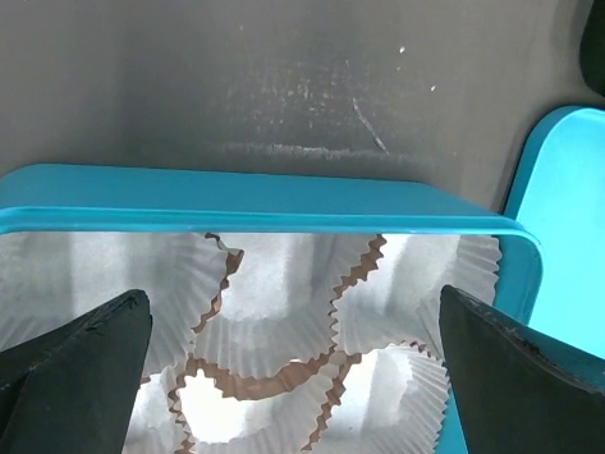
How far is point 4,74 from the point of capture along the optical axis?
149 mm

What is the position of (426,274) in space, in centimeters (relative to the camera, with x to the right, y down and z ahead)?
(5.5, 2.1, 22.3)

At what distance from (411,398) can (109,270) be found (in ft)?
0.50

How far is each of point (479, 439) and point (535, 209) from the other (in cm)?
15.4

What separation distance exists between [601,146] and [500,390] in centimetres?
18.9

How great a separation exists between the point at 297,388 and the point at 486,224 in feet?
0.32

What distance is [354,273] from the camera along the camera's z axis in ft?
0.60

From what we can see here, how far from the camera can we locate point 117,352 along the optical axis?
0.393 feet

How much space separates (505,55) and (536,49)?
1.6cm

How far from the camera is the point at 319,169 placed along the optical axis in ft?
0.64

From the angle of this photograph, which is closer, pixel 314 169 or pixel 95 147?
pixel 95 147

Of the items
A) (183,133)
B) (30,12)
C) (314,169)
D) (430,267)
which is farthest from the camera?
(430,267)

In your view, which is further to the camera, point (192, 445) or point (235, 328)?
point (235, 328)

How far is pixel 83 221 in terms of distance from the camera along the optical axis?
0.381ft

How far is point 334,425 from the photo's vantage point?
23.2 centimetres

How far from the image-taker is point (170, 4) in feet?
0.52

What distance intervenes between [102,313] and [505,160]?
0.605 ft

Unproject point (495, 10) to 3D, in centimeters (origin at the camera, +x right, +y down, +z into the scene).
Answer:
(7.7, -8.6, 20.2)

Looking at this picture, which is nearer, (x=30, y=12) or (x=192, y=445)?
(x=30, y=12)

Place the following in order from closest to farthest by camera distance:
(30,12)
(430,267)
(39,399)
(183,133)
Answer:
(39,399), (30,12), (183,133), (430,267)

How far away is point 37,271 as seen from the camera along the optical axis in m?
0.17

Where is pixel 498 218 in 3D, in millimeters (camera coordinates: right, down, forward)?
(65, -3, 168)

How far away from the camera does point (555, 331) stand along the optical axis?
275 mm
